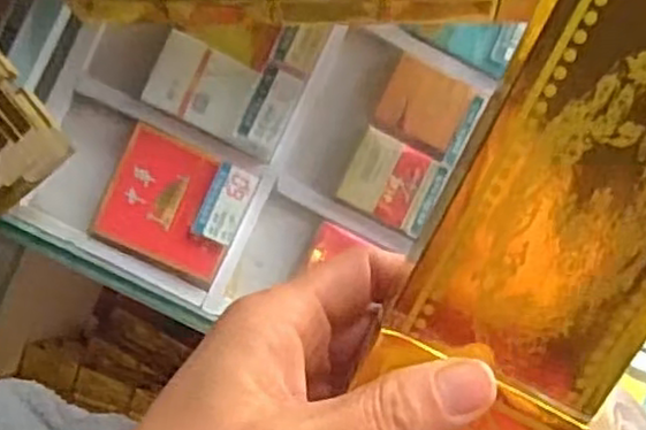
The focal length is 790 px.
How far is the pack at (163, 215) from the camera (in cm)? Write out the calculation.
Opposite edges: (114, 170), (239, 228)
True size ~ 9.4 cm
Size in the image = sqrt((239 - 114)**2 + (228 - 170)**2) = 138 px
Distance = focal length * true size / size in the image = 790 * 9.4 / 138 = 53.8 cm
